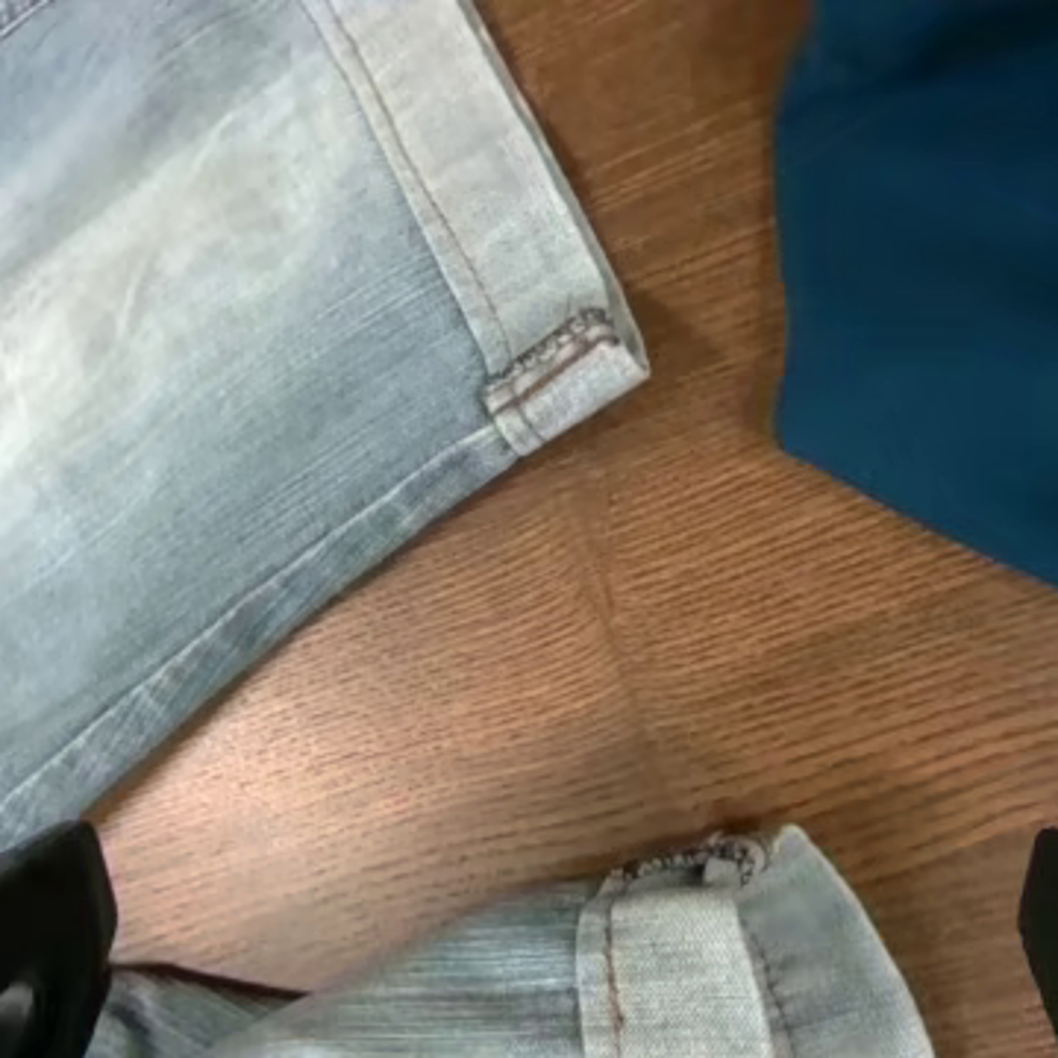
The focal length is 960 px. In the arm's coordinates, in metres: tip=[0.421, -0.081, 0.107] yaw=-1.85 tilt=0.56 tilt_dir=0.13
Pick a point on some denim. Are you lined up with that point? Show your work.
Denim: pixel (148, 304)
Where the gripper would land: (720, 730)
Gap right in the picture ≈ -0.154 m
Gap up in the picture ≈ 0.108 m
Picture right, in the arm's axes = (cos(yaw), sin(yaw)) = (cos(-1.85), sin(-1.85)) = (-0.276, -0.961)
Picture up, in the arm's axes = (-sin(yaw), cos(yaw)) = (0.961, -0.276)
Move = gap right × picture right + gap up × picture up = -0.154 × (-0.276, -0.961) + 0.108 × (0.961, -0.276) = (0.146, 0.118) m
Target = tip + move = (0.421, -0.081) + (0.146, 0.118) = (0.567, 0.037) m
Distance to move = √(0.146² + 0.118²) = 0.188 m
Lined up (within 0.02 m)? 0.188 ≥ 0.02, so no
